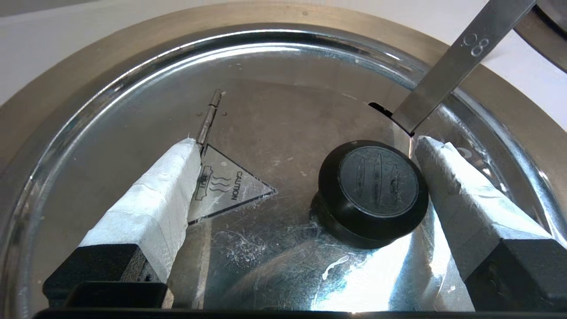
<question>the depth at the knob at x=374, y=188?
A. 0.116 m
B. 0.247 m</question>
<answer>A. 0.116 m</answer>
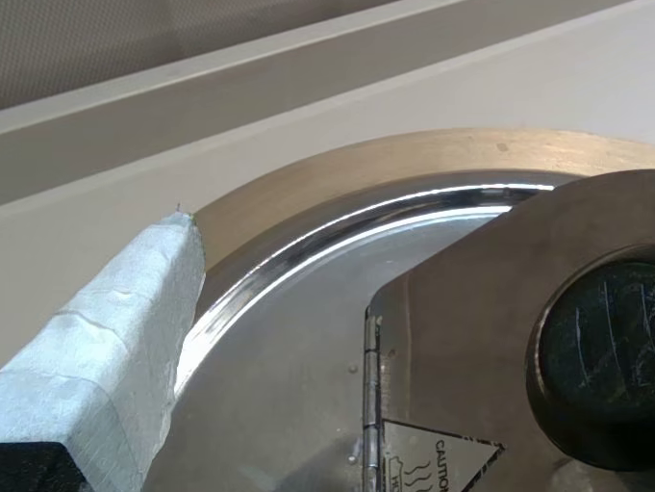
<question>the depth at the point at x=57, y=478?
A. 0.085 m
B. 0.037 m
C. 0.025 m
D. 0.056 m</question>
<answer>A. 0.085 m</answer>
